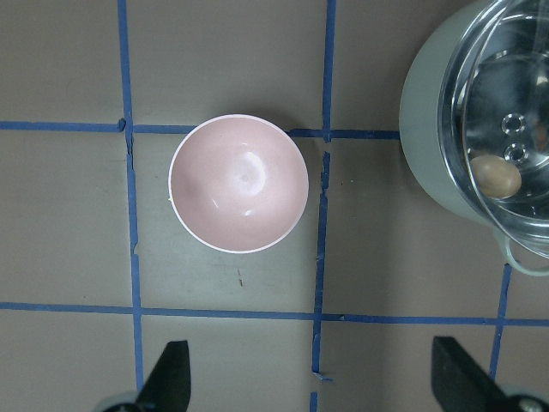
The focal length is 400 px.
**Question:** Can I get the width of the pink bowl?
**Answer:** 14.9 cm

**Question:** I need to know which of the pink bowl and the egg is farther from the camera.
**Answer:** The pink bowl

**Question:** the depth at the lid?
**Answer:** 42.4 cm

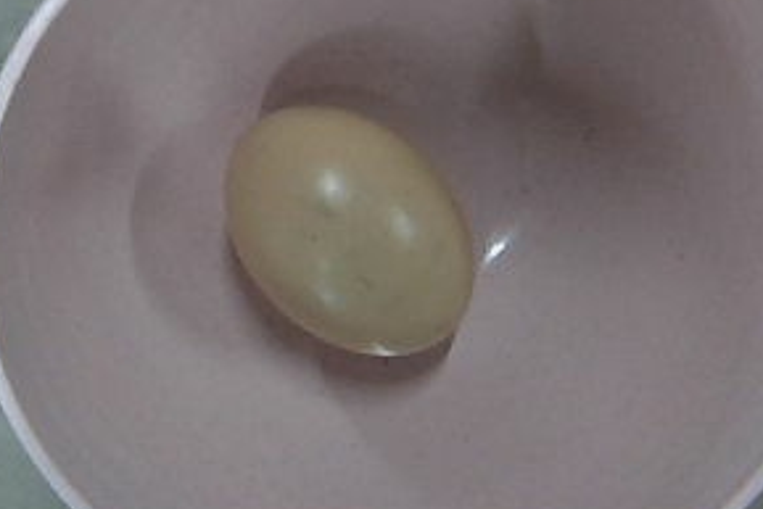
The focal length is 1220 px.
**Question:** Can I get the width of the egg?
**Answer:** 5.7 cm

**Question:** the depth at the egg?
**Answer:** 23.8 cm

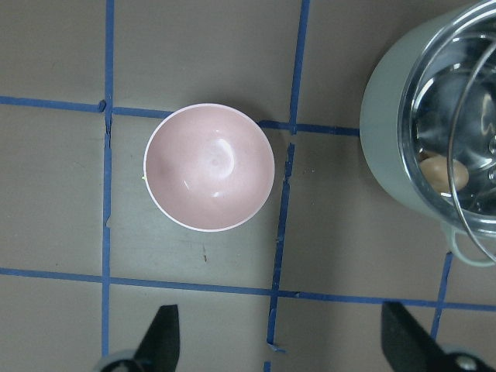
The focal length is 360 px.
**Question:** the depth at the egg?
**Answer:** 41.9 cm

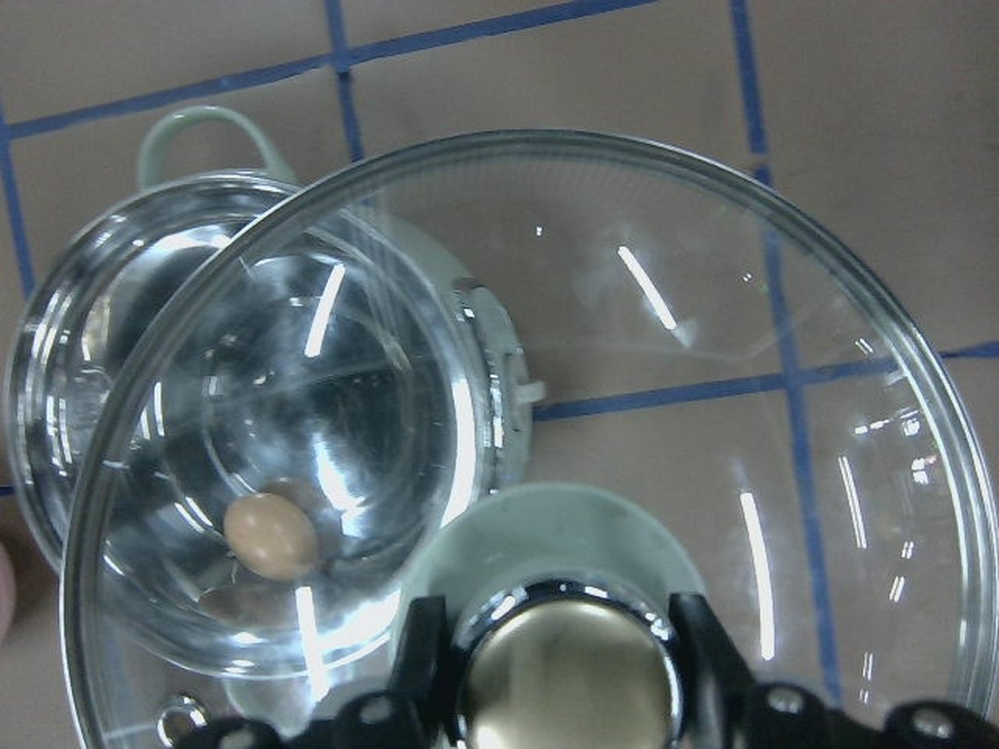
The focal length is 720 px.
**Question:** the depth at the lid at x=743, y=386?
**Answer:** 43.4 cm

